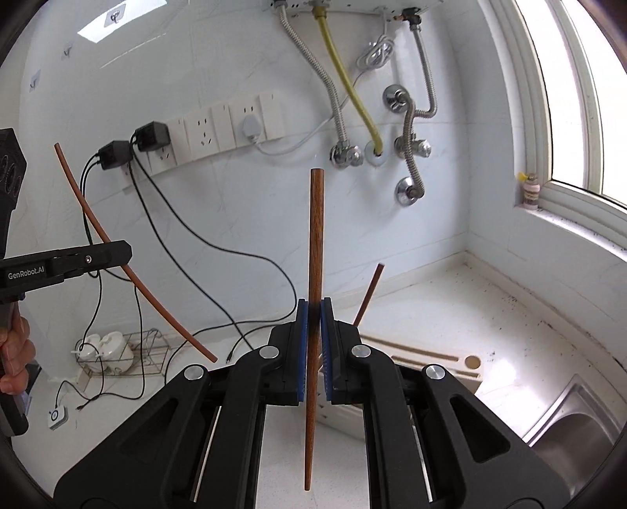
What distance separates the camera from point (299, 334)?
9.3cm

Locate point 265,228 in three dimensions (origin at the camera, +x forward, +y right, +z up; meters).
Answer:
(0.466, -0.090, 0.038)

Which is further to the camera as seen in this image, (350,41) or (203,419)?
(350,41)

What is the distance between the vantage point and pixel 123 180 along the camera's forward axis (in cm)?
35.4

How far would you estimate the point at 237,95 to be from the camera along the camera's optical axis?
1.159 feet

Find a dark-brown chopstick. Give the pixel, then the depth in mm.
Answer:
[316, 250], 125 mm

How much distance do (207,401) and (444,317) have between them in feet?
1.720

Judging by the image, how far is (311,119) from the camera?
400 mm

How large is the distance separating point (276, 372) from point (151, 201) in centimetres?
45.9

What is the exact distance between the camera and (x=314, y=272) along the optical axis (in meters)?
0.124

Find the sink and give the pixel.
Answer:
(568, 423)

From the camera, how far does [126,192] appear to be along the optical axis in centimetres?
37.0

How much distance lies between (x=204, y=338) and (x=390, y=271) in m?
0.492

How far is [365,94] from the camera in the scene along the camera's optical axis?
39.9 centimetres

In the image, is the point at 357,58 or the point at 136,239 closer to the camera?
the point at 357,58

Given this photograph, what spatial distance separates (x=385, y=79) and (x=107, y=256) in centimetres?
53.2

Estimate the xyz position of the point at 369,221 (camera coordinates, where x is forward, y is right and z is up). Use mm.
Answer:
(508, 124, 57)

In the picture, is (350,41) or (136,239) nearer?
(350,41)

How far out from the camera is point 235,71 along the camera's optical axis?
1.098ft
